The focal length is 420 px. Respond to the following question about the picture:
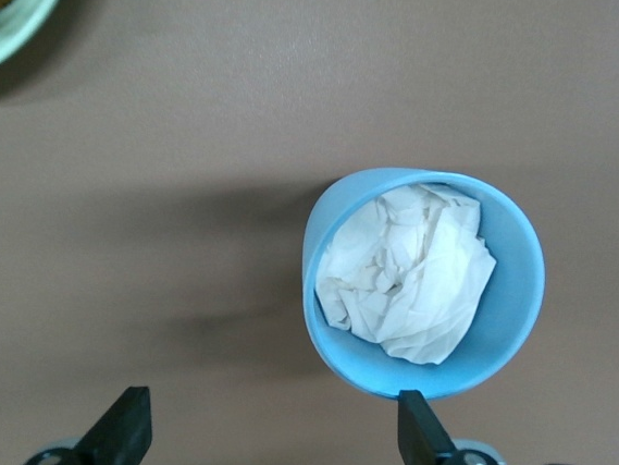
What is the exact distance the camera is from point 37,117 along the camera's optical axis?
0.673 feet

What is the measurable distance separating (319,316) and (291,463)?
164 mm

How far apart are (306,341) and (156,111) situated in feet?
0.496

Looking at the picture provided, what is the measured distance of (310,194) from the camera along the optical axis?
22.9cm

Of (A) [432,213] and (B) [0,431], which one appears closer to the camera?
(A) [432,213]

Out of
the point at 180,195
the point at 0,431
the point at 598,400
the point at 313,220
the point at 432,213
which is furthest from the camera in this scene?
the point at 598,400

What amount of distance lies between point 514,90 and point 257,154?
0.463ft

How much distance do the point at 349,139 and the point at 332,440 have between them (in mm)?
188

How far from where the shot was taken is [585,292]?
10.25 inches

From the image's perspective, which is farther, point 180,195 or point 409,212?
point 180,195

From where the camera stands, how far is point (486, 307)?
0.163 meters

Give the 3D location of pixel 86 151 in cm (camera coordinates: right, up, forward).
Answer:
(-11.4, 4.1, 21.2)

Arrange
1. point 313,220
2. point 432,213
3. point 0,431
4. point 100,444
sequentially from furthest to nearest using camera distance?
point 0,431, point 313,220, point 432,213, point 100,444

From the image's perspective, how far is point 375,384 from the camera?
0.491ft

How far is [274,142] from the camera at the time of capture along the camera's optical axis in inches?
8.67

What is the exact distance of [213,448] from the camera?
0.261 meters

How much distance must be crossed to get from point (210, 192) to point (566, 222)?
0.205 meters

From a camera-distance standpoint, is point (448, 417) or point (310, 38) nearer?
point (310, 38)

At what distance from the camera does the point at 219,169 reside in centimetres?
22.0

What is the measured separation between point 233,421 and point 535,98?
256mm

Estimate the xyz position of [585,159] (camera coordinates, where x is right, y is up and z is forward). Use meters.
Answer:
(0.156, 0.041, 0.240)

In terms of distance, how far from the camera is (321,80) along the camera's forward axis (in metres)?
0.215

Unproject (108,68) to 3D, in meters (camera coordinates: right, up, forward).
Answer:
(-0.098, 0.080, 0.203)
